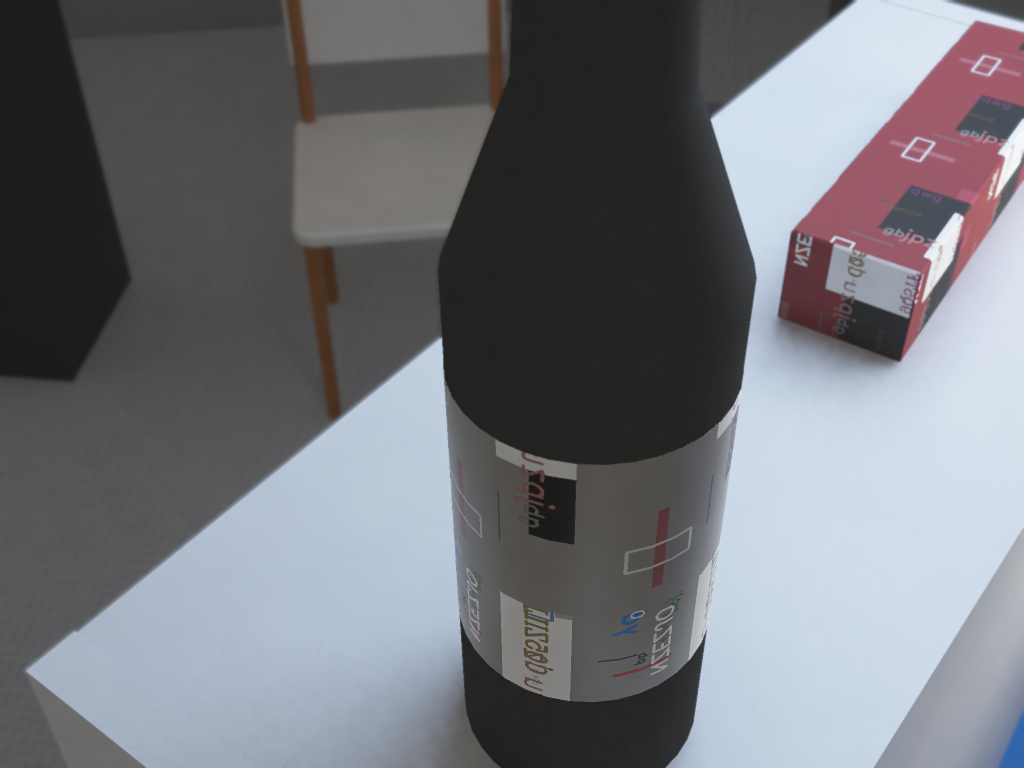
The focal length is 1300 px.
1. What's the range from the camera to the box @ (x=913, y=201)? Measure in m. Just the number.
0.437
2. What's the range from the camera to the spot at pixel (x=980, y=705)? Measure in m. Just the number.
0.527
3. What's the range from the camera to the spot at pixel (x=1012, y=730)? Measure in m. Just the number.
0.847
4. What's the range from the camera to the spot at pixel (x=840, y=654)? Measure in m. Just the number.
0.345
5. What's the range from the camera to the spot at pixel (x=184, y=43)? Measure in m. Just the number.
3.839
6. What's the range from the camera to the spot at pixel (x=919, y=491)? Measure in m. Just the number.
0.389
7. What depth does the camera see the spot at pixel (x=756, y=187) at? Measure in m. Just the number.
0.511
